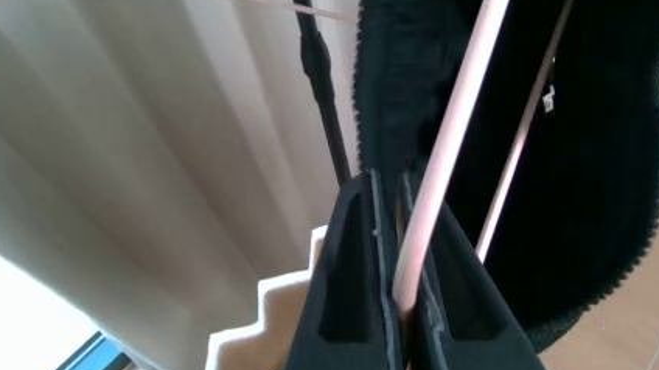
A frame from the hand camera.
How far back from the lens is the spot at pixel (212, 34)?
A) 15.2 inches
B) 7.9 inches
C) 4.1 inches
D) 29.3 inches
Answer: D
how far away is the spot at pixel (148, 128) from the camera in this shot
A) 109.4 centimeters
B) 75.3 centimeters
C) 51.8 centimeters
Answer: B
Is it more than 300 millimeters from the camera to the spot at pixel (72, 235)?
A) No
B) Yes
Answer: B
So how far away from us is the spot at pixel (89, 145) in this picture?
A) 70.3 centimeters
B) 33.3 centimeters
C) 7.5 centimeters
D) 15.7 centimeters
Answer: A
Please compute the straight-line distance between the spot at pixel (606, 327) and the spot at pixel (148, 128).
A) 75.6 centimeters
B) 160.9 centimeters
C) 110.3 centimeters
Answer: C
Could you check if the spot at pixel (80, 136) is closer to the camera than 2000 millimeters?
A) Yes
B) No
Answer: A
